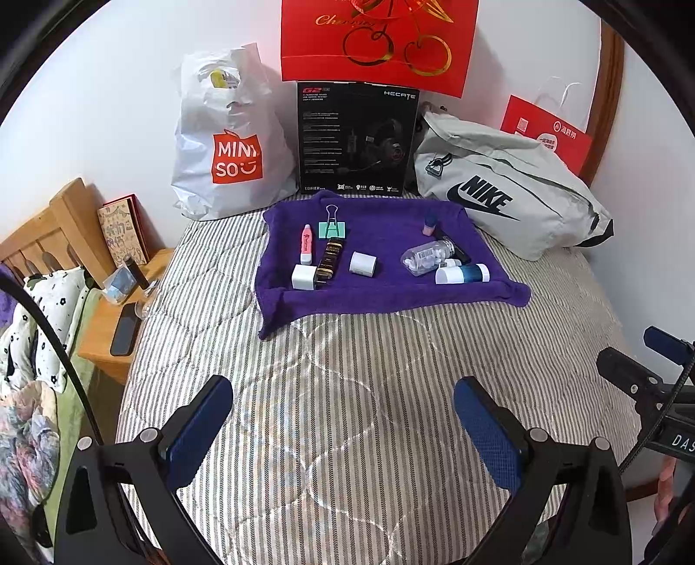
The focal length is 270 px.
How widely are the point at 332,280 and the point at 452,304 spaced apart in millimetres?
170

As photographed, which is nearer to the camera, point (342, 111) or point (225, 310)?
point (225, 310)

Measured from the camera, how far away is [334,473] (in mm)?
221

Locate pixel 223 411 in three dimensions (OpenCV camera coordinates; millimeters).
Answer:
(-49, 44, 93)

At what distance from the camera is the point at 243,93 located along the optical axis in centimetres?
26.4

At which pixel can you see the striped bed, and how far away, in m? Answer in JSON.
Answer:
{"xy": [347, 391], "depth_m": 0.276}

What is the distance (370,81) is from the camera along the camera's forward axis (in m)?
0.326

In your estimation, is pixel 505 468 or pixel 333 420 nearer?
pixel 505 468

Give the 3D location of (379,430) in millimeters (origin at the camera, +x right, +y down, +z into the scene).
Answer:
(36, 131, 248)

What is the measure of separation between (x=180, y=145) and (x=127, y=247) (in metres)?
0.455

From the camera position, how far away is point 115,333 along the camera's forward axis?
46.9 cm

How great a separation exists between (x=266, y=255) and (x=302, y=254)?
5.6 cm

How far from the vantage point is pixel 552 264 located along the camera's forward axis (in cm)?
42.4

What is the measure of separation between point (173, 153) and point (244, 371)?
55.4cm

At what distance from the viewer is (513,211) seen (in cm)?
37.9

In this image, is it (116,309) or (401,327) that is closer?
(401,327)

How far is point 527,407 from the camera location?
10.04 inches

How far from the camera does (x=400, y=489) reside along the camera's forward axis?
0.689 ft
